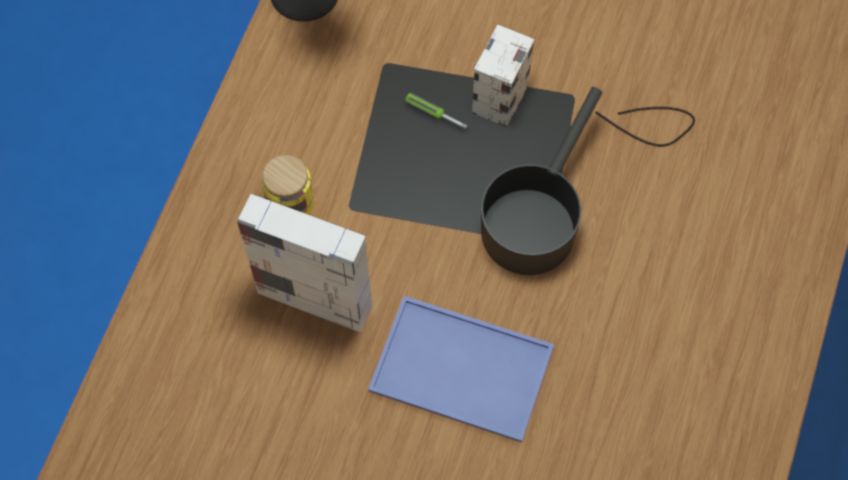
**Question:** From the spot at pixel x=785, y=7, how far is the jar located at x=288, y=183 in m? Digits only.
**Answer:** 1.01

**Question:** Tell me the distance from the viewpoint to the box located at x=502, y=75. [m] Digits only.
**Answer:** 2.52

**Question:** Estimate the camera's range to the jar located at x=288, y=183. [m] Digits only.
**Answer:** 2.48

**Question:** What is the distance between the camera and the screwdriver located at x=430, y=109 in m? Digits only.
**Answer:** 2.65

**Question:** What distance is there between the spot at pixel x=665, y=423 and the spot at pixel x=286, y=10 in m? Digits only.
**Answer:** 1.03

